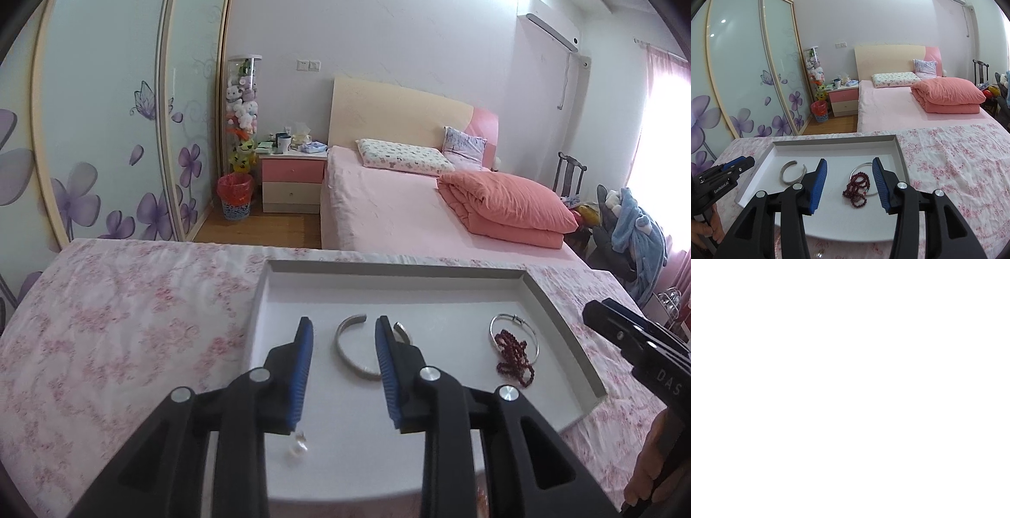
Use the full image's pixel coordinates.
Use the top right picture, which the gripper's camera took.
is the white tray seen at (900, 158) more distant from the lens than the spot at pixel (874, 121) no
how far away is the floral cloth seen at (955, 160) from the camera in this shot 205 mm
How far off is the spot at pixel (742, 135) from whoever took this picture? 812 mm
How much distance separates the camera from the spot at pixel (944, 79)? 920 mm
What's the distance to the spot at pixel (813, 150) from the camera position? 304 mm
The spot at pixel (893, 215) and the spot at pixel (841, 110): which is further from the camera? the spot at pixel (841, 110)
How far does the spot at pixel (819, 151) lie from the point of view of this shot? 301 mm
